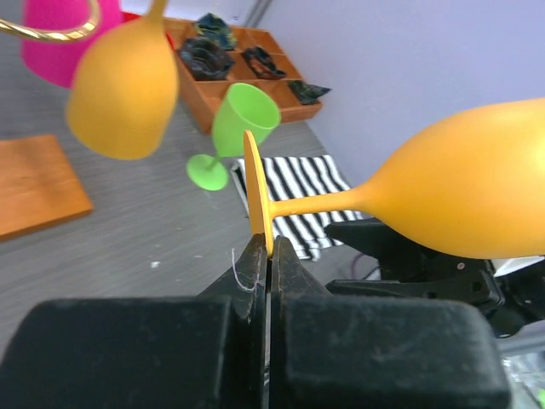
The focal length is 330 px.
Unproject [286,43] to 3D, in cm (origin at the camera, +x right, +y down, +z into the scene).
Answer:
(3.7, -42.9, 87.9)

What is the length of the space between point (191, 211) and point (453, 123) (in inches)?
16.84

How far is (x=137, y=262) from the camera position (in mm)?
435

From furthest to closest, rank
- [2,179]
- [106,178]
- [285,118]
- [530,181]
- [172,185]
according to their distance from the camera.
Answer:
[285,118], [172,185], [106,178], [2,179], [530,181]

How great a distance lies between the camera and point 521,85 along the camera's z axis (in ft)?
1.93

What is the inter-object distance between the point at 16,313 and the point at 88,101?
0.24 metres

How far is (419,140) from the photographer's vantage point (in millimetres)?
154

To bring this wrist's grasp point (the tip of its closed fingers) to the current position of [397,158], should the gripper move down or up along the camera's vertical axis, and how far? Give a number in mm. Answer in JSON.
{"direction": "up", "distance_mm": 39}

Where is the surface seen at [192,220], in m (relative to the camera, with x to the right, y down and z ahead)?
(-0.122, 0.022, 0.513)

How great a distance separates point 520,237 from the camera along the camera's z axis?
5.46 inches

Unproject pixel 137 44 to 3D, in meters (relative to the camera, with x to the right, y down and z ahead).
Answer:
(-0.096, -0.115, 0.235)

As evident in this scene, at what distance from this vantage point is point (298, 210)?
0.15 meters

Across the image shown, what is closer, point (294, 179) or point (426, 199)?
point (426, 199)

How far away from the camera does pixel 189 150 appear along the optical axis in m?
0.58

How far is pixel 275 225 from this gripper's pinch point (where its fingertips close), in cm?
43.6

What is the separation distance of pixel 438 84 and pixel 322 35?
0.31 meters

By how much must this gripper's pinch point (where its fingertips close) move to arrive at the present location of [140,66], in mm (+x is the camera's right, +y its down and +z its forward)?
(-94, -119, 91)

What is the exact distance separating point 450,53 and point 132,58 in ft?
2.09

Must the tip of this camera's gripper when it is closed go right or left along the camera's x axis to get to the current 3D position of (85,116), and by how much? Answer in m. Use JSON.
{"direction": "left", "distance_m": 0.148}

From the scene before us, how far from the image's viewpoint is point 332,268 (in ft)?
2.04

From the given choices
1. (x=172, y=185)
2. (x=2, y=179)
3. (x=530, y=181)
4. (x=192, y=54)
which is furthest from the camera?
(x=192, y=54)

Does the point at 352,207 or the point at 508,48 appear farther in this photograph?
the point at 508,48

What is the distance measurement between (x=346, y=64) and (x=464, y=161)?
2.392 ft

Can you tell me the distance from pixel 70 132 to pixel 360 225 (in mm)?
425

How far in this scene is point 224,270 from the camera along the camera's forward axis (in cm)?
49.8

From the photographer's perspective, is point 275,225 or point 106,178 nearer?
point 106,178

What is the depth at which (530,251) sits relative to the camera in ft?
0.48
